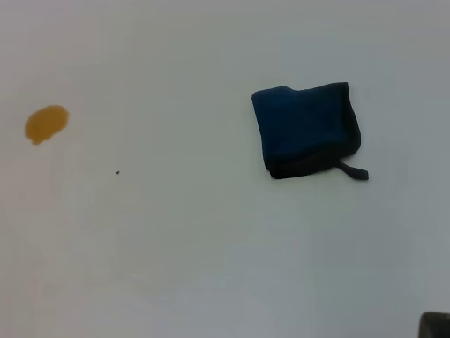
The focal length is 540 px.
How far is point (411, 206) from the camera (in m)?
0.54
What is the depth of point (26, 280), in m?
0.52
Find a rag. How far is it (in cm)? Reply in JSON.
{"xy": [305, 127], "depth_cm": 58.6}
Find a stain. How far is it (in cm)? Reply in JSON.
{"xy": [46, 123], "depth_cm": 62.4}
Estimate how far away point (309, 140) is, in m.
0.57
